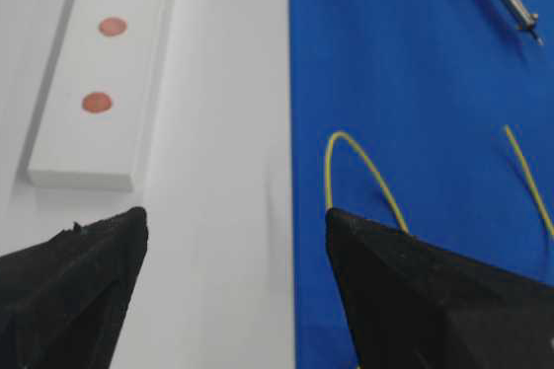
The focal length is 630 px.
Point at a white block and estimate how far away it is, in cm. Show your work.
Pixel: (85, 149)
Edges: (57, 68), (159, 84)
Size in pixels = √((159 − 57)² + (84 − 68)²) = 103 px
True size ≈ 5.9 cm
Distance from the camera = focal length × true size / size in pixels = 630 × 5.9 / 103 = 36.1 cm
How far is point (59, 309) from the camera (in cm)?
9.3
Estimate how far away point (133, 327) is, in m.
0.300
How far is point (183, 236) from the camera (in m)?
0.327
